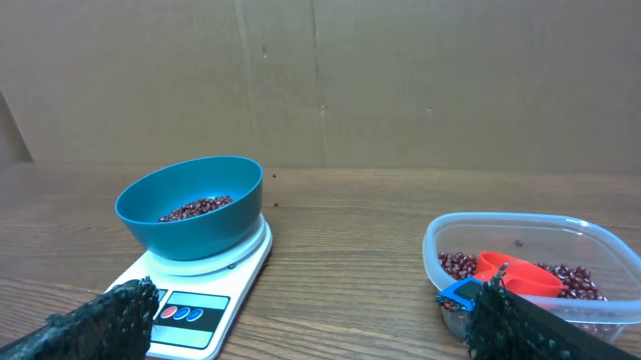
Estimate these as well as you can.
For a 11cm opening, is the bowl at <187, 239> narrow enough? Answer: No
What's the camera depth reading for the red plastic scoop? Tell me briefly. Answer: It's roughly 27.9cm from the lens.
